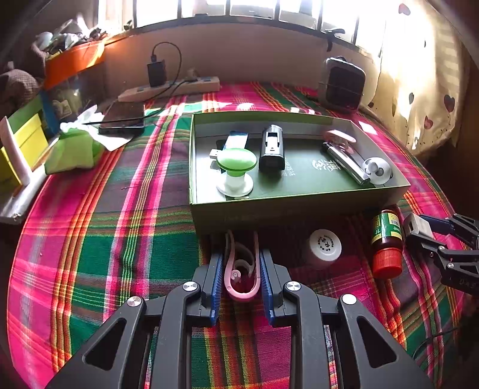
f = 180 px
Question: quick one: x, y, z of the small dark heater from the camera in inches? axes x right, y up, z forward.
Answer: (9.5, 11.0, 12.4)

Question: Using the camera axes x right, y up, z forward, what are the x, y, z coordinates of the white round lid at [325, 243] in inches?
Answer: (2.4, -1.1, 4.7)

